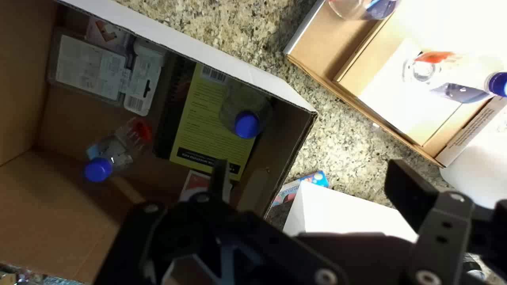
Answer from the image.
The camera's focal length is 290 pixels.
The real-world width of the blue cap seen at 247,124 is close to 2.9 centimeters.
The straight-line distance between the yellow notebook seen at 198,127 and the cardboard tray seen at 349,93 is 28.5 centimeters.
